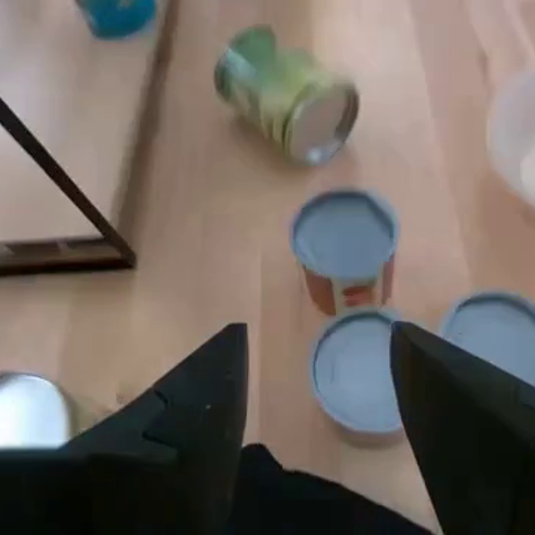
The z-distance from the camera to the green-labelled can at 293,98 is 33.2cm.
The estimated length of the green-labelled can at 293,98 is 11.2cm.
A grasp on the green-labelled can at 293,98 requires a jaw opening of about 6.8cm.
